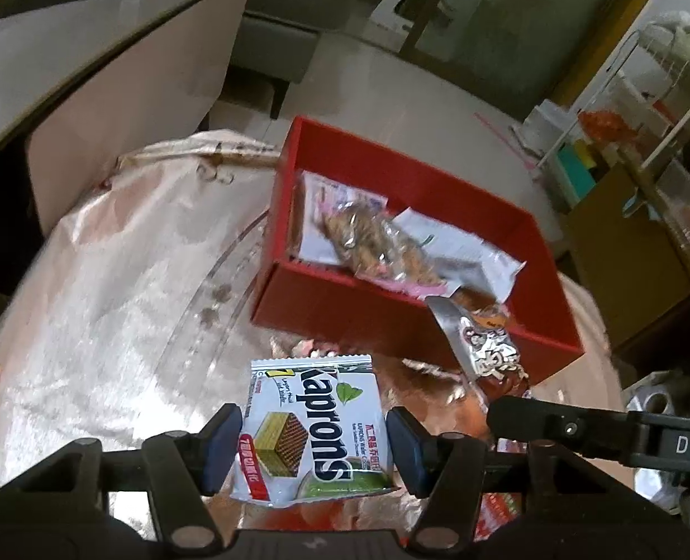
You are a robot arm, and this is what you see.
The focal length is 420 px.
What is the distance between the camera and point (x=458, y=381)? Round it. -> Point (x=458, y=381) is at a depth of 13 inches.
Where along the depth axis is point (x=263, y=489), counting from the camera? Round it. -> Measured from the camera, point (x=263, y=489) is 5 inches away.
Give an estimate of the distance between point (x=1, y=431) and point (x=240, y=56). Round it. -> Between point (x=1, y=431) and point (x=240, y=56), the distance is 34 inches.
